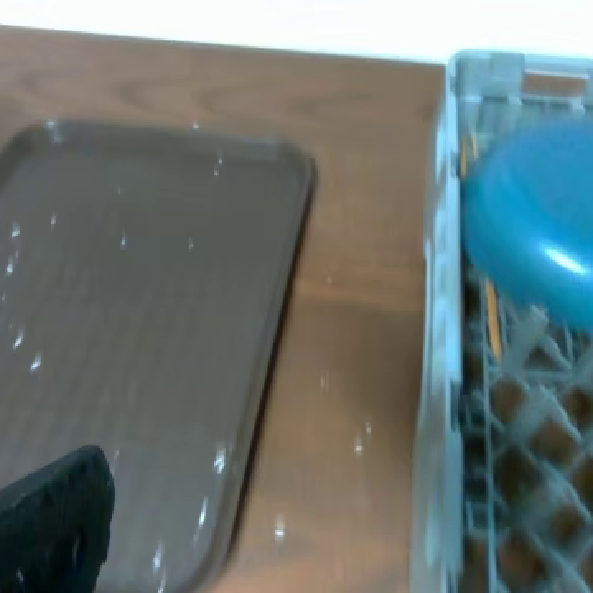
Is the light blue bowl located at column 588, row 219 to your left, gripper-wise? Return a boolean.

false

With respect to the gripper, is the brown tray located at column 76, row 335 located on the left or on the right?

left

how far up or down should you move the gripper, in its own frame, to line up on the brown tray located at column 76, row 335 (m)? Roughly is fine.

0.13 down

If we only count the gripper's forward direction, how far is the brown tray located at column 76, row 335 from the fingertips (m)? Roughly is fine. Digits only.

0.29

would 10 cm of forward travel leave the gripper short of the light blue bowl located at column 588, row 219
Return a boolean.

true

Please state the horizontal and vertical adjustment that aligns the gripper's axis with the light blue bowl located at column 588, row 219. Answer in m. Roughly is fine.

0.15 to the right, then 0.03 down

